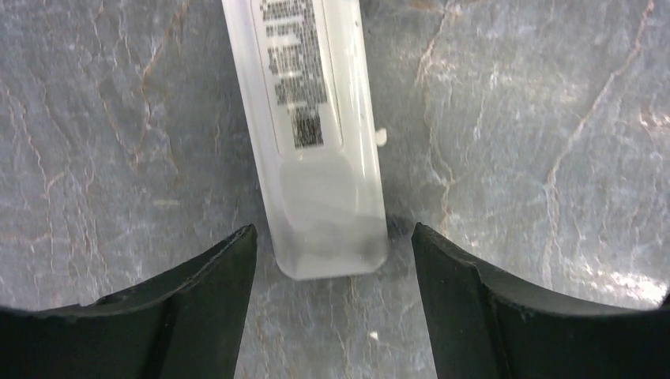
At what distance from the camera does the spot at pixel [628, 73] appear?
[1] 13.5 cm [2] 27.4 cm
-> 1
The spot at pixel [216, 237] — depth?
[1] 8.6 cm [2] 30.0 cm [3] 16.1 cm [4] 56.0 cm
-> 3
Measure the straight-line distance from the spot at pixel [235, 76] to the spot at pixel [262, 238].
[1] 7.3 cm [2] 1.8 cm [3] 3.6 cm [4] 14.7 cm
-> 1
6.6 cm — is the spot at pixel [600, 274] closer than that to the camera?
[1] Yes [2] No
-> 2
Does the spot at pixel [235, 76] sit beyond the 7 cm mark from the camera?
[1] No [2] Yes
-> 2
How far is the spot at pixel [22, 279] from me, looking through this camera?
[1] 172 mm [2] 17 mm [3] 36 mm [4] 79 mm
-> 1
